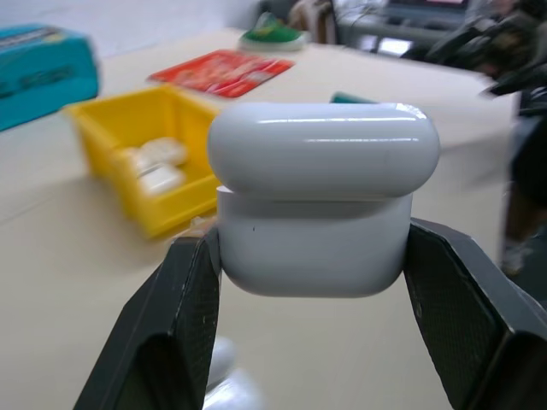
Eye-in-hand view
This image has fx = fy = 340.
Work out how far the spot at (184,252) is from the camera's viewpoint. I need it in metres. Just the number.
Answer:
0.077
Along the viewing direction, how far away is the spot at (397,111), in metres? Just the number.
Answer:
0.074
Looking at this photo, is the spot at (253,274) farther from the camera than the spot at (21,75)? Reply YES or NO.
Answer:
NO
Estimate the camera's range to the spot at (330,107). I need it in metres. Just the number.
Answer:
0.074
